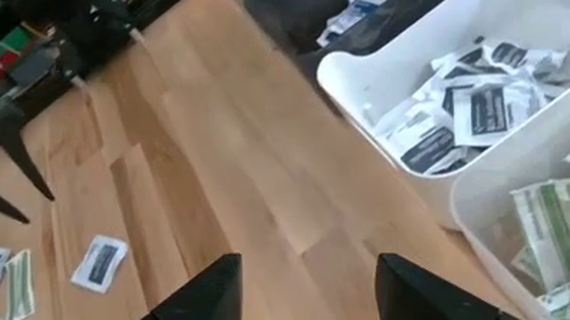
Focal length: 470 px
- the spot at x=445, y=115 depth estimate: 32 centimeters
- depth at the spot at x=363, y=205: 34 centimeters
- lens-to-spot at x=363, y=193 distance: 35 centimeters
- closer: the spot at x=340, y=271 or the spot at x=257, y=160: The spot at x=340, y=271
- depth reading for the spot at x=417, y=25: 34 centimeters
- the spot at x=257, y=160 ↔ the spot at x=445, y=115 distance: 17 centimeters
